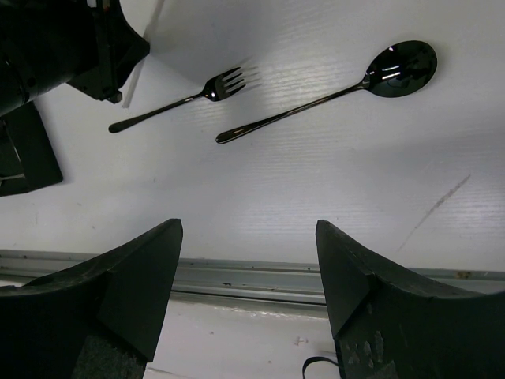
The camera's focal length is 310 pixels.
With the gripper as reference, the fork at <222, 87> sits to the left.
In the gripper's forward direction, the gap from the tips to the fork at <222, 87> measures 0.194 metres.
The gripper's remaining advance to be level with the spoon at <404, 67> is 0.134 metres.
I need to move sideways to line up with the spoon at <404, 67>, and the move is 0.112 metres to the right.
